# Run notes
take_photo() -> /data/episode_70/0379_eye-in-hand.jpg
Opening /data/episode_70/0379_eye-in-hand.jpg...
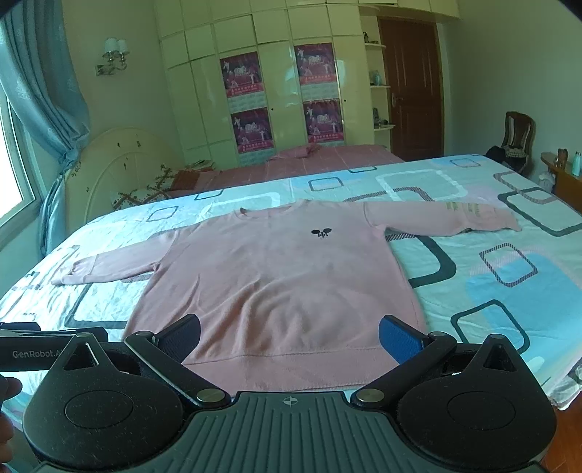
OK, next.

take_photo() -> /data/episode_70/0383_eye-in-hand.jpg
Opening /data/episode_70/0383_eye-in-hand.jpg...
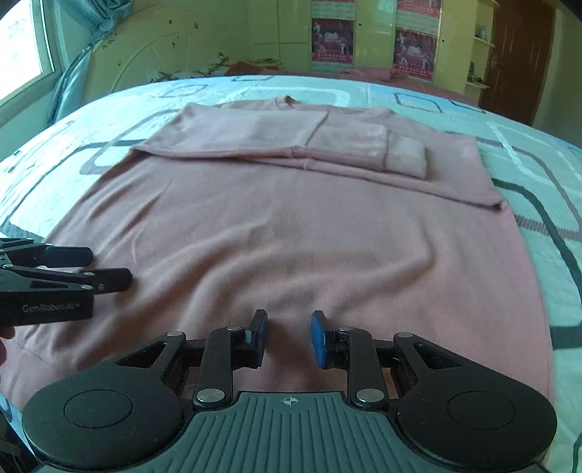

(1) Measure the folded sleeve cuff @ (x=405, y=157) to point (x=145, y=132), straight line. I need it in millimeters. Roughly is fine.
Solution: 415 mm
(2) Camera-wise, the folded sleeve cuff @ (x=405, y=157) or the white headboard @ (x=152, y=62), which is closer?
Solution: The folded sleeve cuff
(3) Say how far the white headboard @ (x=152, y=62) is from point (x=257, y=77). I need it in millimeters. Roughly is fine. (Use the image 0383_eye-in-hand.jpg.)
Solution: 996 mm
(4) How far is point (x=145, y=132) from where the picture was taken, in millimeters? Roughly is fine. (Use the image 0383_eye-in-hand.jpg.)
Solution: 393 mm
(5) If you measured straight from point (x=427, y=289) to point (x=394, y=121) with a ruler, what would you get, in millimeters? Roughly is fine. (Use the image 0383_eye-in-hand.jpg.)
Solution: 317 mm
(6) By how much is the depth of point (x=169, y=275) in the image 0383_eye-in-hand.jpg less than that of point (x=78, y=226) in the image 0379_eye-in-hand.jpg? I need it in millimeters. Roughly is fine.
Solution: 919 mm
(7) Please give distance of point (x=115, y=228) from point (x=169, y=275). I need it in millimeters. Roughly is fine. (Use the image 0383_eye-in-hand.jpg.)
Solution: 105 mm
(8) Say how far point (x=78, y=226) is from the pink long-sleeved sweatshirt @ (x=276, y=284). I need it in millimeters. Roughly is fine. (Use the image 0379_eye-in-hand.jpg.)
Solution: 1275 mm
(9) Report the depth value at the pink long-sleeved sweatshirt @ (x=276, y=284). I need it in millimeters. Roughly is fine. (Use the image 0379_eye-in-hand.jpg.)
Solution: 463 mm
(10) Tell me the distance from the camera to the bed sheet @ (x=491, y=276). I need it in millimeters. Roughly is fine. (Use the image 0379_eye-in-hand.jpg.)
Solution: 382 mm
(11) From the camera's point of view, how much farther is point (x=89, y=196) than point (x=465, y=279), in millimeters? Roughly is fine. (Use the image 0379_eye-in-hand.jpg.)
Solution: 800 mm
